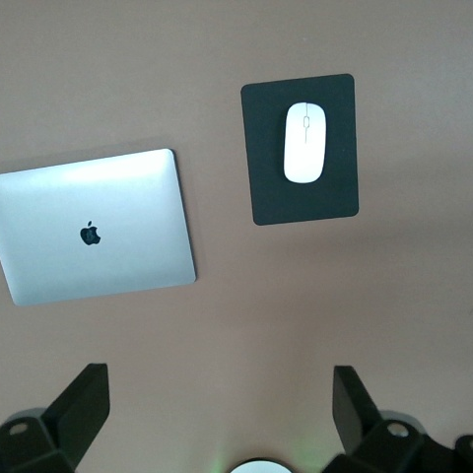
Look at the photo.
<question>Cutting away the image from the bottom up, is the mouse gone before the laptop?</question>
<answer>no</answer>
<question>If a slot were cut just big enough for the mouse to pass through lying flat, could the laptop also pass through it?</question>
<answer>no</answer>
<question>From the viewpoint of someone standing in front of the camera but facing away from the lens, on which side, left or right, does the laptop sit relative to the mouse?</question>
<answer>left</answer>
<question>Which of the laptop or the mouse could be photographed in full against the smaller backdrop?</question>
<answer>the mouse</answer>
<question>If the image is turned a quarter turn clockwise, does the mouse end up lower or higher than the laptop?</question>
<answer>lower</answer>
